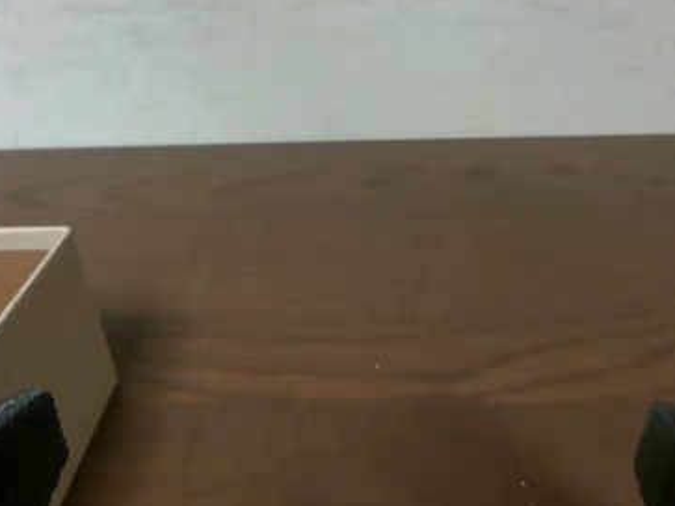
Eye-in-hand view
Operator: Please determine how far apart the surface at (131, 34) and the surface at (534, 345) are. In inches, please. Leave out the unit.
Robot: 17.7
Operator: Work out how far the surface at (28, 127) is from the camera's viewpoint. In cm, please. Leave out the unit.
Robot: 61.4
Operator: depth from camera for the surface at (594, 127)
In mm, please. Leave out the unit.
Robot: 586
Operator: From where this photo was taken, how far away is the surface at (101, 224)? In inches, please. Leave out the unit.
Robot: 19.5
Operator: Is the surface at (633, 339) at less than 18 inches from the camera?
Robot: Yes.
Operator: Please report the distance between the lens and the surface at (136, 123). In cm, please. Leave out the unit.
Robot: 60.6
